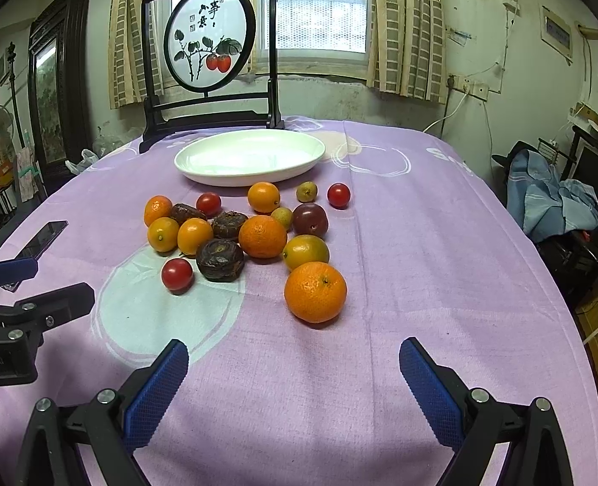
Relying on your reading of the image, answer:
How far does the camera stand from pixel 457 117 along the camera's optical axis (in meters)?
0.97

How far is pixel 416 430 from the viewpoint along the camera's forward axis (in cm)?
12.2

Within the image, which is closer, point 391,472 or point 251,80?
point 391,472

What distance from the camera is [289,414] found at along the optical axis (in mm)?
136

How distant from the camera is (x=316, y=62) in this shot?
0.98 metres

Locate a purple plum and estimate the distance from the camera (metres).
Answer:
(309,220), 0.258 metres

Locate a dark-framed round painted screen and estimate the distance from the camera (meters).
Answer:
(209, 63), 0.486 meters

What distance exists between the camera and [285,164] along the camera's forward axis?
0.42 meters

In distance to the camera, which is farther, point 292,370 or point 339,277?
point 339,277

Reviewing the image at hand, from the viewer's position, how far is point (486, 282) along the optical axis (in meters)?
0.22

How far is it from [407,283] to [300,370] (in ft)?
0.42

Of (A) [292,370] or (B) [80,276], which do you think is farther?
(B) [80,276]

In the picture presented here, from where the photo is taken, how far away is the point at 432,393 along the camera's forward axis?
7.2cm

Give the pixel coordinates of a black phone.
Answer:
[41, 240]

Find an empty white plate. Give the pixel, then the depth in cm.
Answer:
(250, 157), 45.5 cm

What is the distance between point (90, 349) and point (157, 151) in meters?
0.51

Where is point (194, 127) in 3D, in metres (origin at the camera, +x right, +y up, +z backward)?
(-0.270, 0.309, -0.598)

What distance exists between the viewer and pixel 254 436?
0.405 ft

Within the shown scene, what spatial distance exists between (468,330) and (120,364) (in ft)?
0.93

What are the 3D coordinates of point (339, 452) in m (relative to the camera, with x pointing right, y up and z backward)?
(0.025, -0.122, -0.116)

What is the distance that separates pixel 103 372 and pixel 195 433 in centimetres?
9.3
